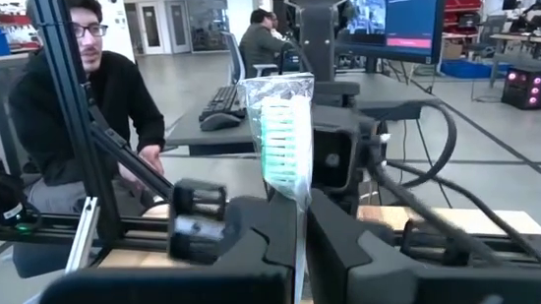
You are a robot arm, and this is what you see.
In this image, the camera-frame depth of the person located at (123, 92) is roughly 118.5 centimetres.
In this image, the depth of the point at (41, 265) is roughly 107.0 centimetres.
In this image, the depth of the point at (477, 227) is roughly 57.3 centimetres.
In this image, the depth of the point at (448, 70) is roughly 553.1 centimetres.
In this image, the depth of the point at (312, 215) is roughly 8.5 centimetres.
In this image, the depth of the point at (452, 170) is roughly 268.6 centimetres.
